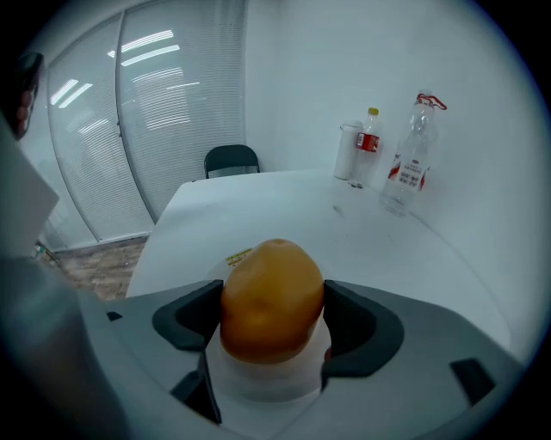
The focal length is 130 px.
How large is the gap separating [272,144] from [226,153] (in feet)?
1.428

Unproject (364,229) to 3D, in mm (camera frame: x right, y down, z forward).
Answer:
(181, 23, 235)

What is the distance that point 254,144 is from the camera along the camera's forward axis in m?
1.105

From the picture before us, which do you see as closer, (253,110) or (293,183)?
(293,183)

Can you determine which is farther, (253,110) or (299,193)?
(253,110)

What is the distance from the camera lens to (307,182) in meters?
0.398

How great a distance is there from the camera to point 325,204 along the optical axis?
0.299m

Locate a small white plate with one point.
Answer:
[257, 381]

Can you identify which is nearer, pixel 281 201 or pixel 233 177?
pixel 281 201

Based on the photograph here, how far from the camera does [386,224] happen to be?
24.7 centimetres

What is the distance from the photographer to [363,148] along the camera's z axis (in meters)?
0.307

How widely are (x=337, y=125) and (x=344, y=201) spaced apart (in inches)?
13.57

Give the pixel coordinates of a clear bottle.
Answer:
(411,156)

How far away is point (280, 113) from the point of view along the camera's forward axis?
88.0cm

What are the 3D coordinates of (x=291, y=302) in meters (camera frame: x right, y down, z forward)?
(0.008, 0.046, 0.063)

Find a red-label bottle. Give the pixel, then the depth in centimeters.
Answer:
(368,145), 29.6 centimeters

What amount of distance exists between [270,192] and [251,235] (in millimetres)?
160

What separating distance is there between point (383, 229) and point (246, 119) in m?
1.239

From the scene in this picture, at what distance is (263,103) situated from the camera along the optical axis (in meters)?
0.905

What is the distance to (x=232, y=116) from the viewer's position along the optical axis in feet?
2.992

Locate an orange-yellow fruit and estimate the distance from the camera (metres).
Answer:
(270, 296), 0.063 metres
